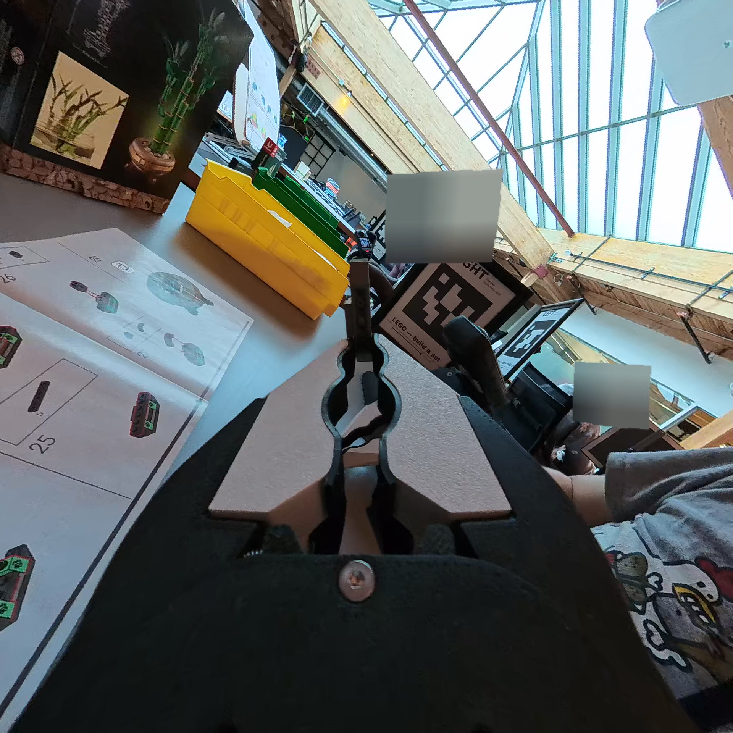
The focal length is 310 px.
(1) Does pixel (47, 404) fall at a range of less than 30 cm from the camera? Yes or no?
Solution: Yes
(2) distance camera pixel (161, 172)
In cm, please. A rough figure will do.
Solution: About 41 cm
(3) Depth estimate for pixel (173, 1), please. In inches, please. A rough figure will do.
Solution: About 12 in
